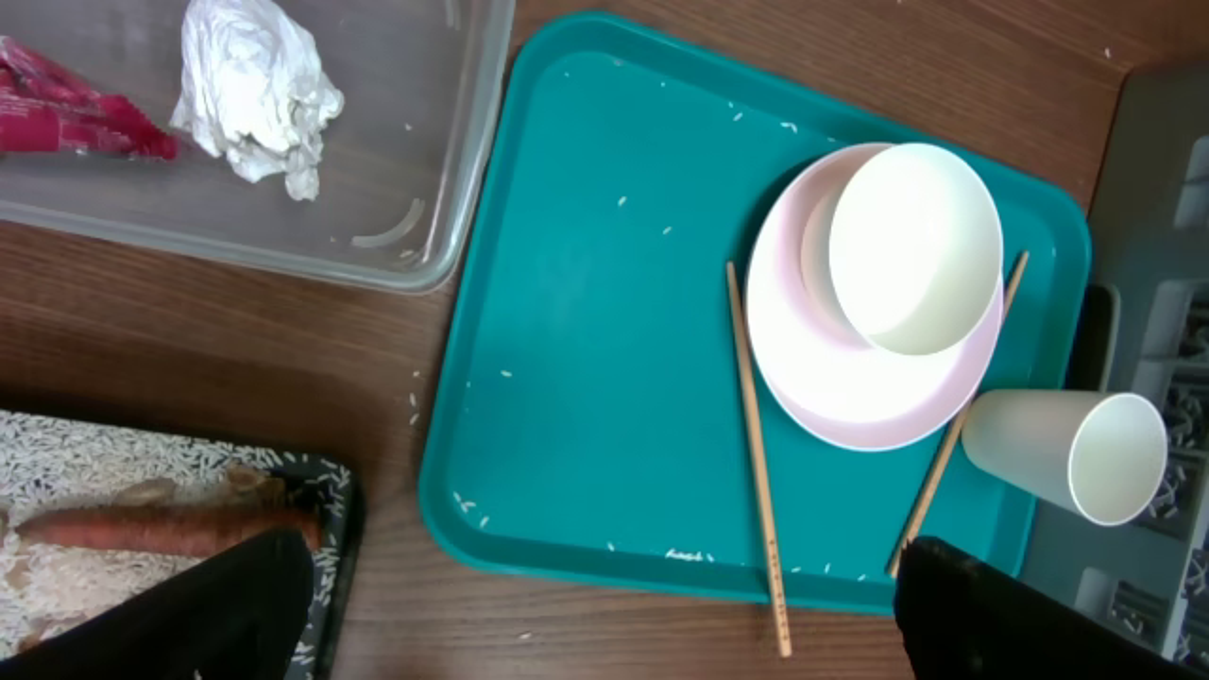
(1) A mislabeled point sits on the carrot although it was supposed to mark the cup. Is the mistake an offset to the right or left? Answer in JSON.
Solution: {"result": "left"}
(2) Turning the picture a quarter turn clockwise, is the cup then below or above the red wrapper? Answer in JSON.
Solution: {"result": "below"}
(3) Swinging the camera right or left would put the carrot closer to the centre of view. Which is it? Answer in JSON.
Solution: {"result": "left"}
